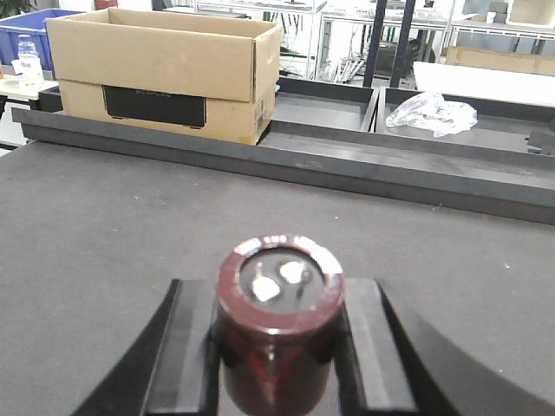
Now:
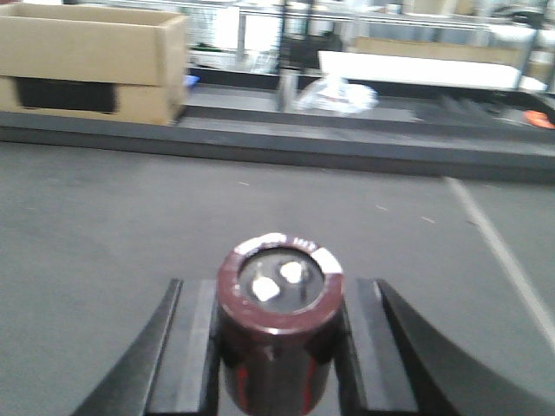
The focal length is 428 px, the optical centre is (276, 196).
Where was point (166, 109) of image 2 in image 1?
[253, 126]
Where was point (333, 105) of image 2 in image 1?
[431, 124]
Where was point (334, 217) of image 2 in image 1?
[445, 271]
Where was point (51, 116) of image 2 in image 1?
[138, 128]
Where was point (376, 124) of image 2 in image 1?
[488, 153]
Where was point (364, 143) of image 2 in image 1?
[482, 180]
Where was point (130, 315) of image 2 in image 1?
hidden
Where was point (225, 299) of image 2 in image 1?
moved
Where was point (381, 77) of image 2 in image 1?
[483, 94]
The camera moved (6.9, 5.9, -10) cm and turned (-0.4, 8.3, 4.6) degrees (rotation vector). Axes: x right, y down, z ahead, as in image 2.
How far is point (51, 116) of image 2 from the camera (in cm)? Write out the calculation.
Match in image 1: (138, 128)
Lens distortion: small
Without the rotation = (138, 128) rotated by (0.4, -8.3, -4.6) degrees = (60, 135)
Disparity in y = 135 - 116 = 19 px
Pixels from centre = 135 - 196 = -61 px
Depth = (focal length * move down - pixels from centre * move ahead) / disparity = (428 * 5.9 - (-61) * (-10)) / 19 = (2525.2 - 610) / 19 = 1915.2 / 19 = 100.8 cm
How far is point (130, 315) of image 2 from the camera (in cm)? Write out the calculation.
Match in image 1: hidden, so can't triangulate
Estimated depth: about 60.2 cm
